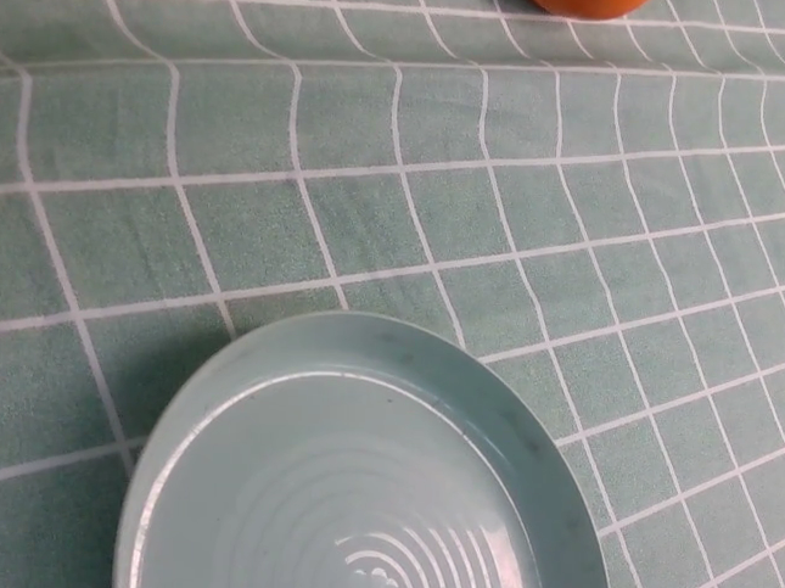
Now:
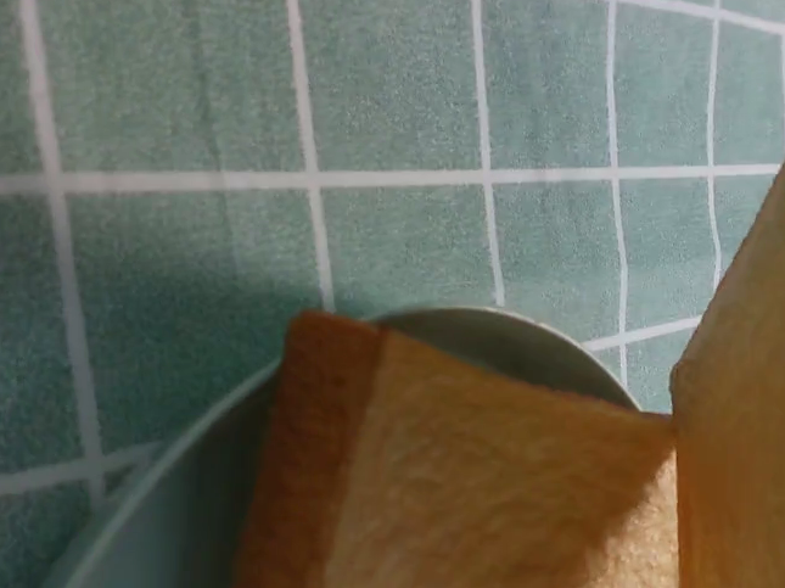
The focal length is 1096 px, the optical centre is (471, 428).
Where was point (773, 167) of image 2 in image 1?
[563, 246]
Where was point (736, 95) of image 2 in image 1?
[511, 206]
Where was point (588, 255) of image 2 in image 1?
[412, 317]
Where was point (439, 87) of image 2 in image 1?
[272, 237]
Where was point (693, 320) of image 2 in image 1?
[519, 351]
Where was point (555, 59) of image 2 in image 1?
[352, 209]
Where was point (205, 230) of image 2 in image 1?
[140, 328]
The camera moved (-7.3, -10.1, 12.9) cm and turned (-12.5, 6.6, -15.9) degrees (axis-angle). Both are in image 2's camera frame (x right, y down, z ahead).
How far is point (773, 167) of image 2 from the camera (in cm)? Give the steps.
Match in image 1: (563, 246)
Lens distortion: small
Corrected for the turn = (563, 246) rotated by (12.5, -6.6, 15.9) degrees = (523, 9)
Parallax in x = 523 - 773 = -250 px
Pixels from centre = 523 - 471 = 52 px
Depth = (focal length · move right - pixels from centre · move ahead) / parallax = (1096 · (-7.3) - 52 · 12.9) / (-250) = (-8000.8 - 670.8) / (-250) = -8671.6 / (-250) = 34.7 cm
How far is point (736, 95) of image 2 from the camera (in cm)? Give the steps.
Match in image 1: (511, 206)
Lens distortion: small
Corrected for the turn = (511, 206) rotated by (12.5, -6.6, 15.9) degrees = (482, -52)
Parallax in x = 482 - 736 = -254 px
Pixels from centre = 482 - 471 = 11 px
Depth = (focal length · move right - pixels from centre · move ahead) / parallax = (1096 · (-7.3) - 11 · 12.9) / (-254) = (-8000.8 - 141.9) / (-254) = -8142.7 / (-254) = 32.1 cm
